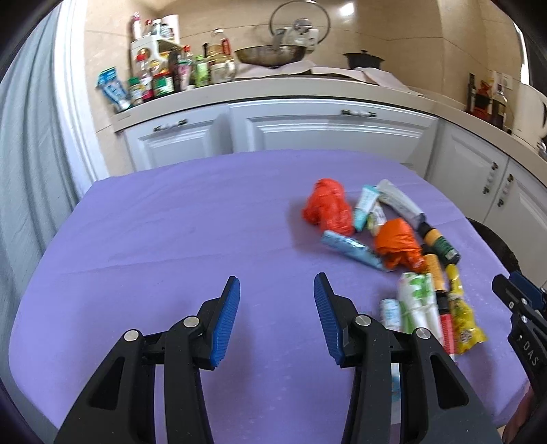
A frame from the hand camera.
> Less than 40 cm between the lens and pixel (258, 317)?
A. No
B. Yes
B
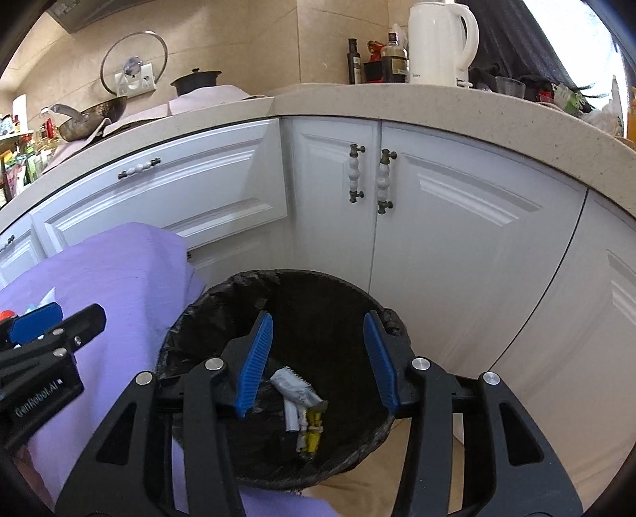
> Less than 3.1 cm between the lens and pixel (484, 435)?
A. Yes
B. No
B
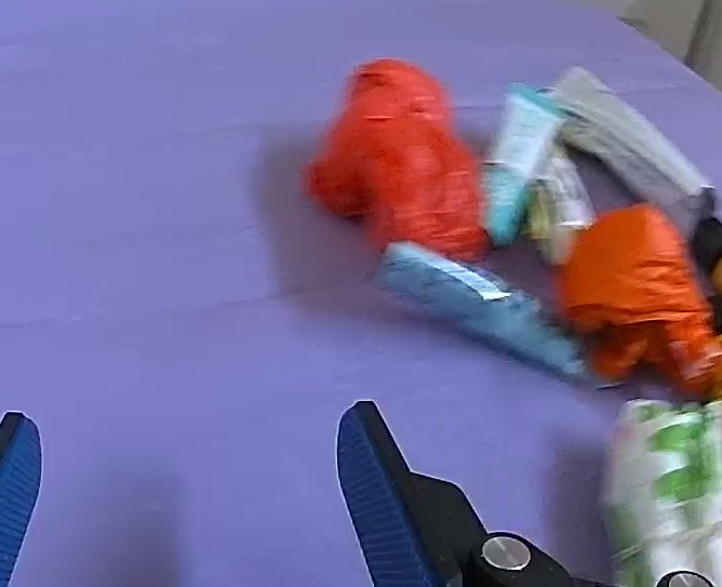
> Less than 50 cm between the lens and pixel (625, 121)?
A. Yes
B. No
A
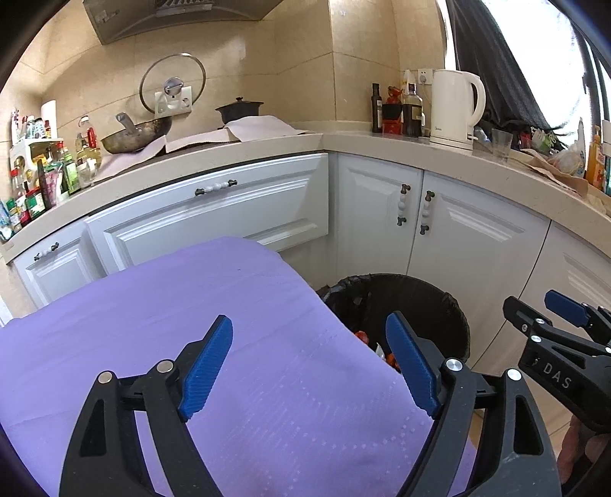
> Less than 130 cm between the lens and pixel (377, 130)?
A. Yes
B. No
A
